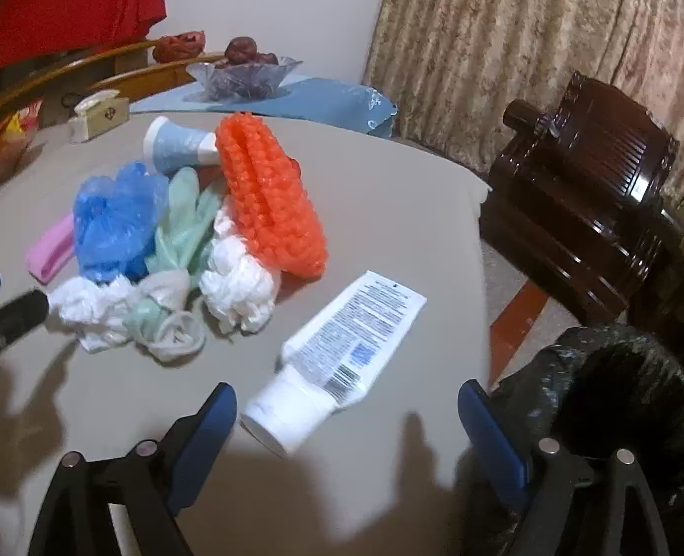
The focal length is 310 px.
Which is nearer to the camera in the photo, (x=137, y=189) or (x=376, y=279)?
(x=137, y=189)

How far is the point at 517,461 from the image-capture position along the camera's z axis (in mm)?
60

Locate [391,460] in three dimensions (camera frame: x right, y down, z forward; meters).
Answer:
(0.023, 0.085, 0.124)

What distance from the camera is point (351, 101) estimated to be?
0.68m

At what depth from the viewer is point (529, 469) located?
5.7cm

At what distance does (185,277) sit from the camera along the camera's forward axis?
0.484 feet

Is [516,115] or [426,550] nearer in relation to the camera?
[426,550]

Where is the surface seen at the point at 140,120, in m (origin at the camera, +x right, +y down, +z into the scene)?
(-0.406, -0.327, 0.457)

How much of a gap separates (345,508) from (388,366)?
81 mm

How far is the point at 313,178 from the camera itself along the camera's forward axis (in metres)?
0.30

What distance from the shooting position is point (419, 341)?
178 millimetres

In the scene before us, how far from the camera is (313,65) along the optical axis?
180.1 centimetres

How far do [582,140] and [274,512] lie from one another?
1819 millimetres

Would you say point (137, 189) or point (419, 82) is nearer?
point (137, 189)

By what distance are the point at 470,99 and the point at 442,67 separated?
12.46 inches

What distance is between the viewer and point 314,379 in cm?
14.2

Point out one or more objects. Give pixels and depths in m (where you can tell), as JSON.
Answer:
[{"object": "dark wooden chair", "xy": [591, 169], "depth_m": 1.099}, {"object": "black-lined bin", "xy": [621, 408]}, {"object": "white tube", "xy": [348, 339], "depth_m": 0.167}]

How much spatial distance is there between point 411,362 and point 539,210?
110.5 cm
